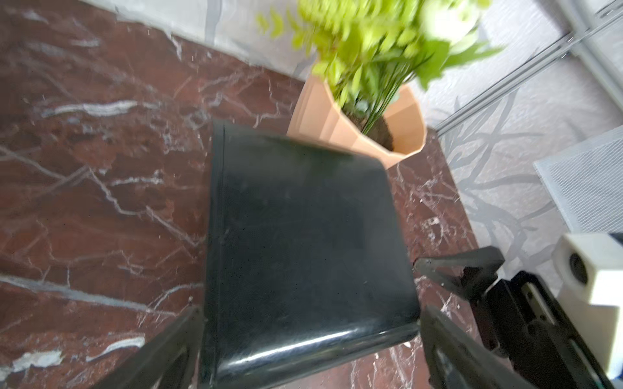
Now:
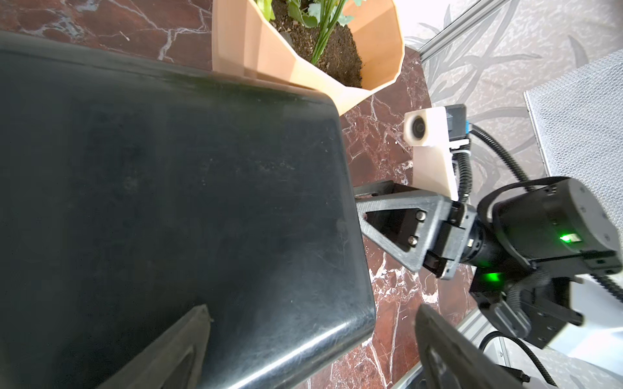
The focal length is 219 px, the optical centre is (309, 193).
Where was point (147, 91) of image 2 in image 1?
[293, 152]
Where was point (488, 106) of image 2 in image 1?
[504, 173]
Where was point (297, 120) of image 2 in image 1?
[362, 171]
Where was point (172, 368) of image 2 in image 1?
on the gripper
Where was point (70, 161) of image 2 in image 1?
[266, 182]
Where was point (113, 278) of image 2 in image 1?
[281, 242]
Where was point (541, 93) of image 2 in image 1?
[550, 163]
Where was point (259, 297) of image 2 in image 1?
[347, 274]
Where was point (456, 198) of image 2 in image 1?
moved
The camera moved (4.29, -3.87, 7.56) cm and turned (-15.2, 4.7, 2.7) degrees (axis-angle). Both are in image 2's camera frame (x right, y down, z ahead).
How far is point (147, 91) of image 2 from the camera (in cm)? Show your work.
In image 1: (293, 152)
Lens distortion: small, but non-square pixels can throw off triangulation
Depth ≈ 10.2 cm
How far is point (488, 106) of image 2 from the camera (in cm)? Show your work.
In image 1: (504, 173)
Lens distortion: small
Corrected for the turn = (504, 173) rotated by (15.2, -4.7, -2.7) degrees = (483, 106)
Shift in x = 483 - 488 = -5 px, too small to triangulate
Depth ≈ 60.4 cm
